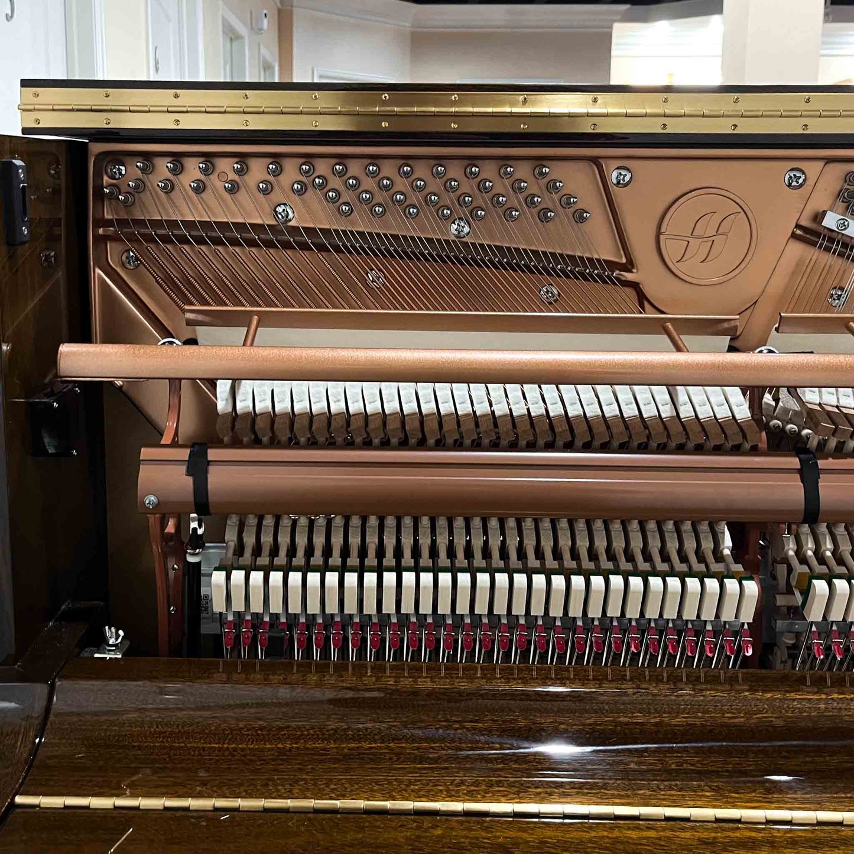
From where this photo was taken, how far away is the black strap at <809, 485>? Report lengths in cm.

91.3

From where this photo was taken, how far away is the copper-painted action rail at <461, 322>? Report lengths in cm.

103.8

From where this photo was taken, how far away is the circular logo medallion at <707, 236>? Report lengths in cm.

102.5

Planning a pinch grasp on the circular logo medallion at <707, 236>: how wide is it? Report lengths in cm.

8.1

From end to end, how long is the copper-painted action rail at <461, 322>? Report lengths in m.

0.449

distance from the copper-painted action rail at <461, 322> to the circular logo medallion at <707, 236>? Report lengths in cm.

21.0

